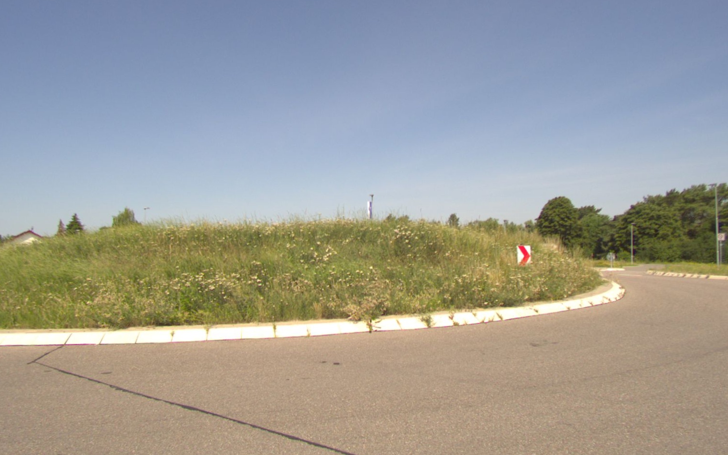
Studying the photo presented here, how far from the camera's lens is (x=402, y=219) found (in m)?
13.9

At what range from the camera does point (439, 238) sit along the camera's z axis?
1224 cm

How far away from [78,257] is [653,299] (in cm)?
1407

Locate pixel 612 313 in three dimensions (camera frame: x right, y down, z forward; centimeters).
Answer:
(474, 160, 953)

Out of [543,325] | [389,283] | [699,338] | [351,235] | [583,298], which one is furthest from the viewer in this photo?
[351,235]

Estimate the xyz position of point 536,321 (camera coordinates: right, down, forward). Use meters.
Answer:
(2.99, 1.60, 8.59)

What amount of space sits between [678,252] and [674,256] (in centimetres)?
72

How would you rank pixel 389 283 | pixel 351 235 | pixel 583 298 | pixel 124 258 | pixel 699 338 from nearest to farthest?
1. pixel 699 338
2. pixel 389 283
3. pixel 583 298
4. pixel 124 258
5. pixel 351 235

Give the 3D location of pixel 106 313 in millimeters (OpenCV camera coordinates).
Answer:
(-4004, 1303, 7152)

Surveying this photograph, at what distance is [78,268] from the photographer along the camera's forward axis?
9510 mm

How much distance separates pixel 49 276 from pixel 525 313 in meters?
9.10

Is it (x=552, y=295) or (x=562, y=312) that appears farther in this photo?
(x=552, y=295)

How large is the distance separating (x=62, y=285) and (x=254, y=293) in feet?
13.3

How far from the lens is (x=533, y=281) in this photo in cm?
1010

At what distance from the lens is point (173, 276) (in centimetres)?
900

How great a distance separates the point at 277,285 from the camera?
27.3 ft

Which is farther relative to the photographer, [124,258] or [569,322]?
[124,258]

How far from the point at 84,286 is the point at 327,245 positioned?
5481 millimetres

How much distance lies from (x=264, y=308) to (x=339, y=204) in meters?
7.87

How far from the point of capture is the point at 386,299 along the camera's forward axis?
8.22 meters

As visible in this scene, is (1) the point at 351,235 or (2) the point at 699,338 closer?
(2) the point at 699,338

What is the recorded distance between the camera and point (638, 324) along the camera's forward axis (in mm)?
8159

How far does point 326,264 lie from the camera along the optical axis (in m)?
10.5
